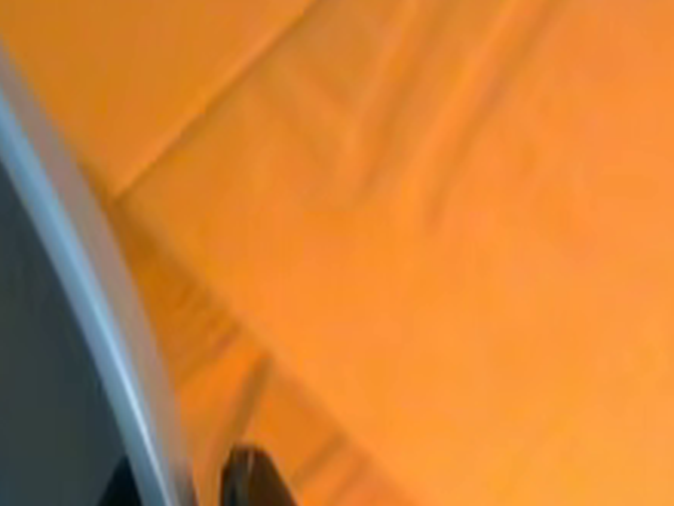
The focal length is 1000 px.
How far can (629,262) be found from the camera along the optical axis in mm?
425

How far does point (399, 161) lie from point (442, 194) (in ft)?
0.077

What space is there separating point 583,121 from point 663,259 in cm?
6.8

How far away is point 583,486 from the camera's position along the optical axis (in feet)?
1.714

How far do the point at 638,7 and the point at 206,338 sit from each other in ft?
0.949

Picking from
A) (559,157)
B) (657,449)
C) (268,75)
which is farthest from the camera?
(657,449)

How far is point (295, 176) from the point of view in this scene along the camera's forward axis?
47.0 cm

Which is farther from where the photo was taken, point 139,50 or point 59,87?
point 59,87

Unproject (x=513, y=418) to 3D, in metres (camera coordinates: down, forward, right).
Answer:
(0.080, 0.513, 0.084)

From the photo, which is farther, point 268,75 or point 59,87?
point 59,87

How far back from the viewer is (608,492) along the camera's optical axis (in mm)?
518

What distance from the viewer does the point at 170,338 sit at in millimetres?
530

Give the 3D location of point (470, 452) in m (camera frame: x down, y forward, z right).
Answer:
(0.103, 0.543, 0.067)

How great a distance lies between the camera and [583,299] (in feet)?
1.468

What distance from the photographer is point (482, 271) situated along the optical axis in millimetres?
460

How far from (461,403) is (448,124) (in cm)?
16.6

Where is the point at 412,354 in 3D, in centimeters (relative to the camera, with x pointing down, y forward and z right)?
(5.0, 51.4, 3.6)

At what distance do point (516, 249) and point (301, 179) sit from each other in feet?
0.333

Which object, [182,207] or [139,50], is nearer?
[139,50]

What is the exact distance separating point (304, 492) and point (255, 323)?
0.093 m

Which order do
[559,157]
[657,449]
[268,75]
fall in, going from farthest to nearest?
[657,449]
[268,75]
[559,157]

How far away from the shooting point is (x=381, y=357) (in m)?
0.526

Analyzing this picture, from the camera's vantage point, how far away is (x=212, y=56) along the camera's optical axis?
0.445 m
